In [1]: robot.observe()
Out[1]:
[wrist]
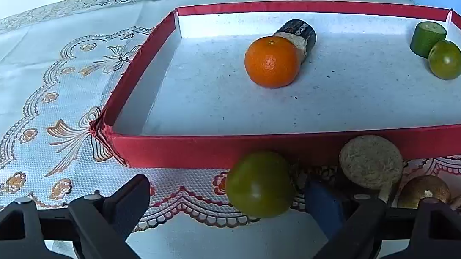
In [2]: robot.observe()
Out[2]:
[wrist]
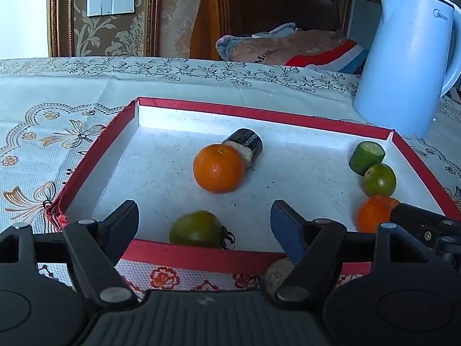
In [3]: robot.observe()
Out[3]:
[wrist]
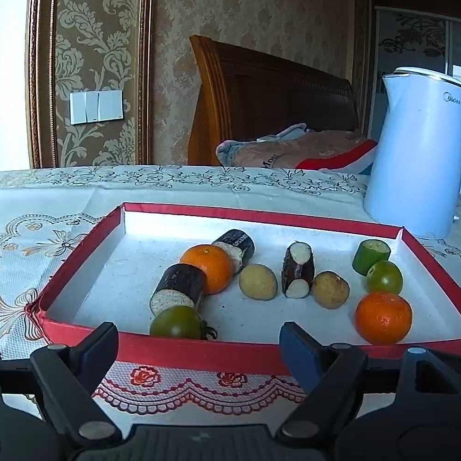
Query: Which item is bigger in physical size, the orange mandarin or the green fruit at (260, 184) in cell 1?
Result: the orange mandarin
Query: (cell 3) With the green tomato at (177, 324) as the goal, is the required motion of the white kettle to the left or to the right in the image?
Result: left
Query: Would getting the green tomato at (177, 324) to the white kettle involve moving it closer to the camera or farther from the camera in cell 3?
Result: farther
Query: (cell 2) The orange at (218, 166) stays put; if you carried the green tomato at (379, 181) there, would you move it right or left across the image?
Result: left
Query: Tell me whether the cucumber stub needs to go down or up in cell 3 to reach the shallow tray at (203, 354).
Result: down
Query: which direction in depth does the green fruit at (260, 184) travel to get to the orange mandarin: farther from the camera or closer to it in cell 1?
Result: farther
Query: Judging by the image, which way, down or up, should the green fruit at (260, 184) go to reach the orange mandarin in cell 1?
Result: up
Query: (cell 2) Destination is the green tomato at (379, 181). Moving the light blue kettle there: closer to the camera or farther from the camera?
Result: closer
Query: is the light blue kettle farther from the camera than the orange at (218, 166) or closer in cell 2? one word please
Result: farther
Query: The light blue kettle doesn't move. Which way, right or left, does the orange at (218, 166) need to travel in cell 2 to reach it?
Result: right
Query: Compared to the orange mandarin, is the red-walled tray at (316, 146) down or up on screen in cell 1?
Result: down
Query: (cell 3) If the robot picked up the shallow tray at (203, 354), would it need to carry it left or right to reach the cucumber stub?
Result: right
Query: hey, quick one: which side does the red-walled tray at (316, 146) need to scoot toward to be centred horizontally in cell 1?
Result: left
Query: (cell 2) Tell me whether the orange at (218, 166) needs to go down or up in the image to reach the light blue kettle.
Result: up
